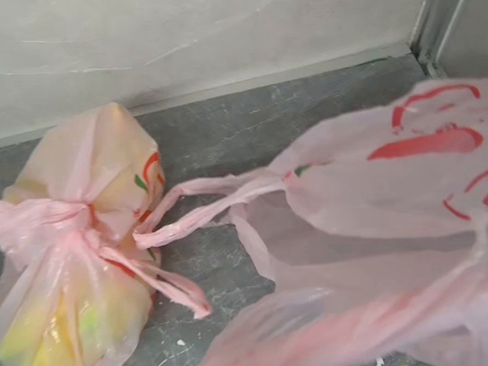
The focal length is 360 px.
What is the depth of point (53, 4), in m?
0.463
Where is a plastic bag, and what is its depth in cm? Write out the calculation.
Pixel: (79, 281)
Endpoints: (27, 162), (125, 360)
Size in the image = sqrt((125 - 27)^2 + (360 - 162)^2) = 221 px
Physical size ≈ 22.6 cm
Distance = focal length * physical size / size in the image = 360 * 22.6 / 221 = 36.8 cm
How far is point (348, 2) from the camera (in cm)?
50.4
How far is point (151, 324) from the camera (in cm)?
42.8
